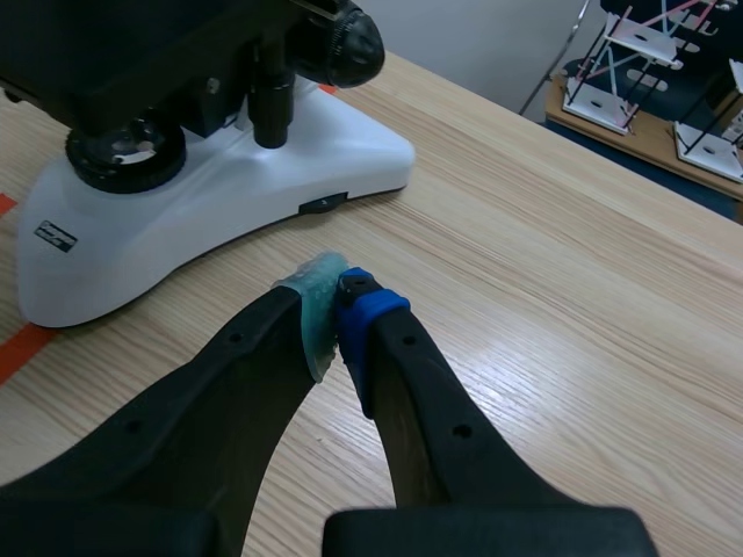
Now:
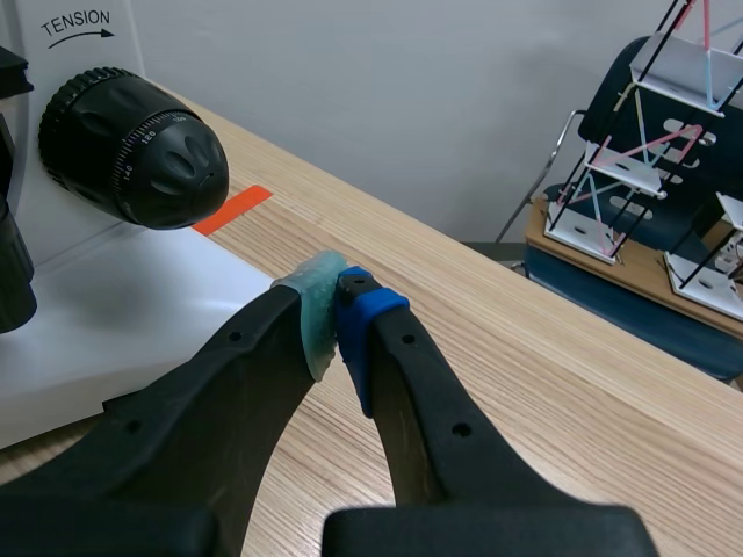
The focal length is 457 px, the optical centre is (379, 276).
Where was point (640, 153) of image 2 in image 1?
[659, 23]
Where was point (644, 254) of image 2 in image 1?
[655, 125]
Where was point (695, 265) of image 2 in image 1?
[701, 132]
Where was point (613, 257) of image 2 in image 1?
[625, 127]
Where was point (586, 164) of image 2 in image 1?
[606, 36]
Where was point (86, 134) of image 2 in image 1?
[311, 27]
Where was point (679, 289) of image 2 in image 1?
[684, 155]
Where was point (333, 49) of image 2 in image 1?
out of view
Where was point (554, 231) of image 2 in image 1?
[572, 105]
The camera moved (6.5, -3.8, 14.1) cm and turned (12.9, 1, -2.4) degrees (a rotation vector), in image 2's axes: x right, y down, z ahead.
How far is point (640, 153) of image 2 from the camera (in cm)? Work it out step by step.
Same point in image 1: (659, 23)
Lens distortion: small
Corrected for the turn = (659, 23) rotated by (-12.9, -1, 2.4) degrees = (632, 156)
Shift in x = 632 − 640 = -8 px, too small to triangulate
Estimated depth ≈ 92.7 cm
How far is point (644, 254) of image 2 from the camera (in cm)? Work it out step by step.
Same point in image 1: (655, 125)
Lens distortion: small
Corrected for the turn = (655, 125) rotated by (-12.9, -1, 2.4) degrees = (636, 245)
Shift in y = 245 − 254 = -9 px, too small to triangulate
Estimated depth ≈ 102.1 cm
